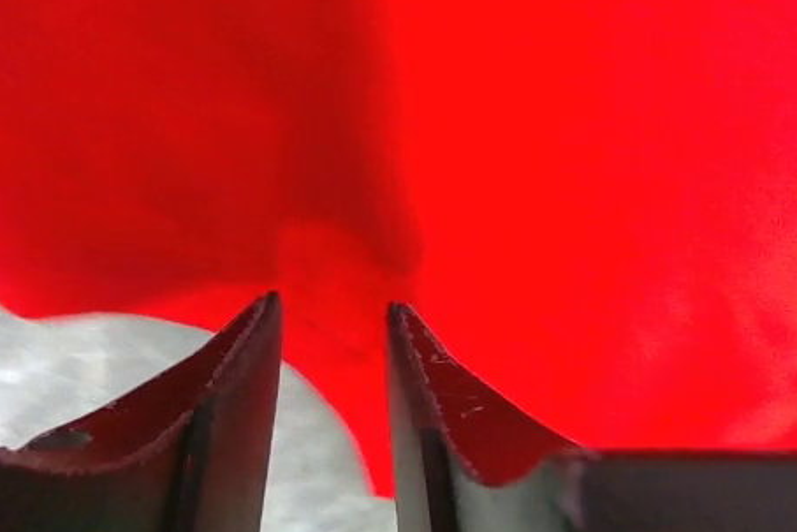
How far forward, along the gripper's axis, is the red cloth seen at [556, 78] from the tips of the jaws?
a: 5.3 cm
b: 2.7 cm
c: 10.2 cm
a

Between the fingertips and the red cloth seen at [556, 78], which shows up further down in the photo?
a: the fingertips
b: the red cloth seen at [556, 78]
a

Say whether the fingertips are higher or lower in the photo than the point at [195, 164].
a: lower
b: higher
a

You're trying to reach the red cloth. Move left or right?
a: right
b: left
a

